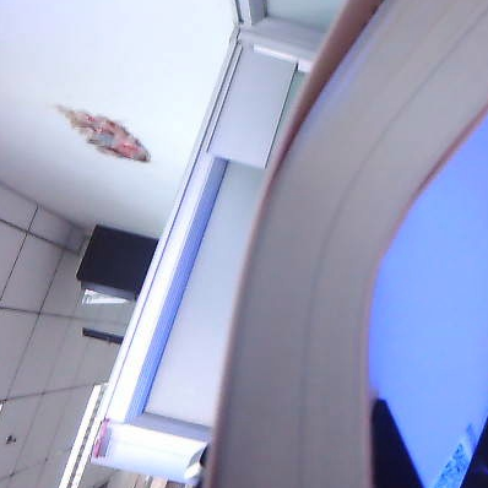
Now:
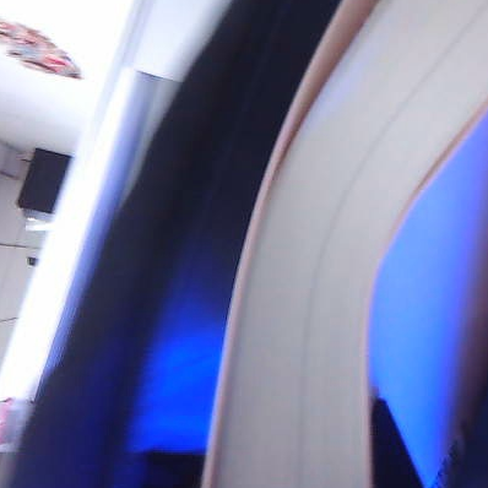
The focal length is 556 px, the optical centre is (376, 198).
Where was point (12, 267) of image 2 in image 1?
[67, 338]
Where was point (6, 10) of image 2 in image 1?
[92, 105]
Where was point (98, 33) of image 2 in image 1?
[169, 124]
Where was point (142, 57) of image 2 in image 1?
[217, 145]
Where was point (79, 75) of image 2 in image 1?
[148, 159]
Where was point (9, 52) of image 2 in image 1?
[89, 140]
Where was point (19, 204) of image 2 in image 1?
[77, 277]
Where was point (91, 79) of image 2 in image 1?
[157, 161]
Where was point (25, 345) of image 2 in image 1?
[117, 377]
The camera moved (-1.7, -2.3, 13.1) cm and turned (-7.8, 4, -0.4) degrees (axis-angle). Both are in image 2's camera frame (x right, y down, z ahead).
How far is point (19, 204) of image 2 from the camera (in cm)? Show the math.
In image 1: (77, 277)
Lens distortion: small
With the camera's turn undone = (77, 277) rotated by (7.8, -4, 0.4) degrees = (28, 200)
Disparity in x = 28 − 19 = 9 px, too small to triangulate
Depth by eye ≈ 381.6 cm
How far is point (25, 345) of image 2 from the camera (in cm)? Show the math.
In image 1: (117, 377)
Lens distortion: small
With the camera's turn undone = (117, 377) rotated by (7.8, -4, 0.4) degrees = (77, 299)
Disparity in x = 77 − 25 = 52 px
Pixels from centre = 77 − 376 = -299 px
Depth = (focal length × move right − pixels from centre × move ahead) ÷ disparity = (556 × (-1.7) − (-299) × 13.1) ÷ 52 = (-945.2 − (-3916.9)) ÷ 52 = 2971.7 ÷ 52 = 57.1 cm
